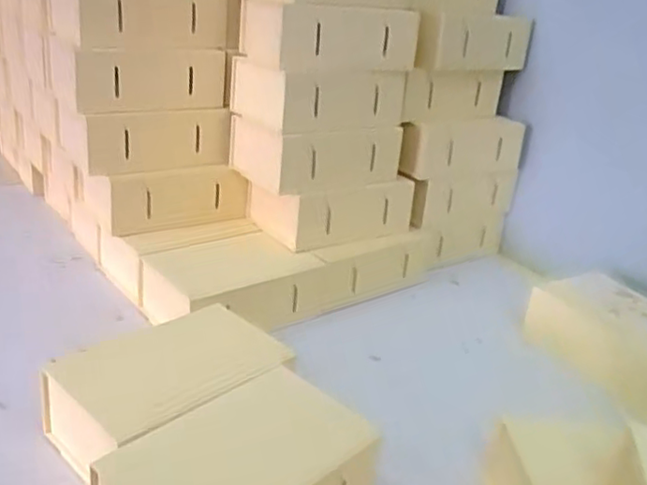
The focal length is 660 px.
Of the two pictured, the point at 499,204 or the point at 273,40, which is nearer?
the point at 273,40

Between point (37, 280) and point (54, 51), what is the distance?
0.243 metres

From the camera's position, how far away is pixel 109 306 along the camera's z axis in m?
0.658

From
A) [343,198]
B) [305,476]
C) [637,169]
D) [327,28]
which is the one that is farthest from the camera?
[637,169]

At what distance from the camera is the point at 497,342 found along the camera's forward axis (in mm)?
676

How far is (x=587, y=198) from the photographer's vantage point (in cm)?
81.7

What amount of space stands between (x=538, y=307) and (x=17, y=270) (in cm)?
55.8

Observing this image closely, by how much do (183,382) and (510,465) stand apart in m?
0.238

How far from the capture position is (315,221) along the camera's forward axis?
691 mm

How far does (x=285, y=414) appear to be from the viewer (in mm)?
456

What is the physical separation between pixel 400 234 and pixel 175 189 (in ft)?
0.847

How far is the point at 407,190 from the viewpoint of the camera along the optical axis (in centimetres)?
76.8

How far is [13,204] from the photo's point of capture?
867 millimetres

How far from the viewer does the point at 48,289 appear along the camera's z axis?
2.241 ft

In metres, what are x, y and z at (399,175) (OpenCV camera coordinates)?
(0.087, -0.077, 0.758)

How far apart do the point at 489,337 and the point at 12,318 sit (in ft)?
1.544

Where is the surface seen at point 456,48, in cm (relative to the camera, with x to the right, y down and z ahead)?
(15.1, -22.1, 74.9)

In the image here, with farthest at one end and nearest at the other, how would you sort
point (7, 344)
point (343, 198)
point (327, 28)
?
point (343, 198), point (327, 28), point (7, 344)

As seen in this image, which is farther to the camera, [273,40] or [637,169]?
[637,169]

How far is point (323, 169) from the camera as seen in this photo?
2.240 feet

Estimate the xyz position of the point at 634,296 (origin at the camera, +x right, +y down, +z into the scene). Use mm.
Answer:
(317, 55, 681)

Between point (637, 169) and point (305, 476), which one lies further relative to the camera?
point (637, 169)

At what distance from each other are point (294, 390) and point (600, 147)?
52.8 centimetres
